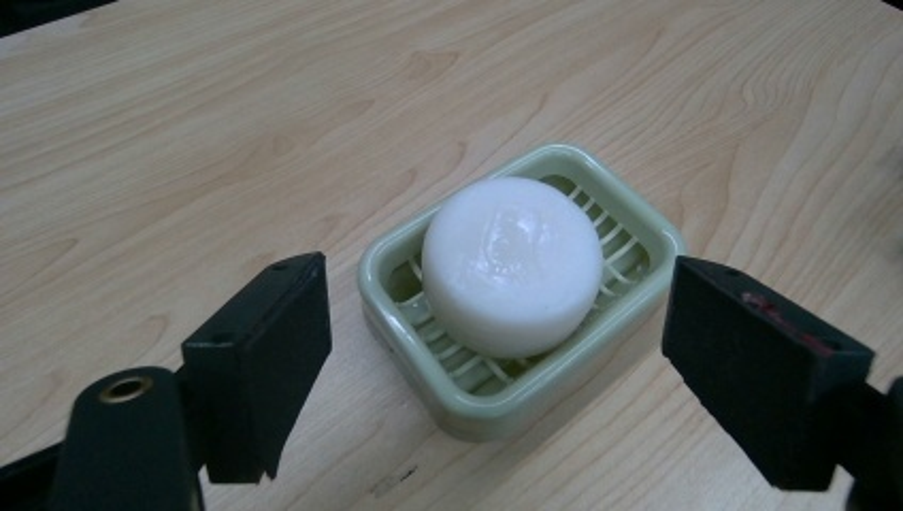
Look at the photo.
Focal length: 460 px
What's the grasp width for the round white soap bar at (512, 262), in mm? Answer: approx. 62 mm
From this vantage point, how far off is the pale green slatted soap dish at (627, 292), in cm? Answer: approx. 18.0 cm
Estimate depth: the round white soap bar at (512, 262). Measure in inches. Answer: approx. 6.2 in
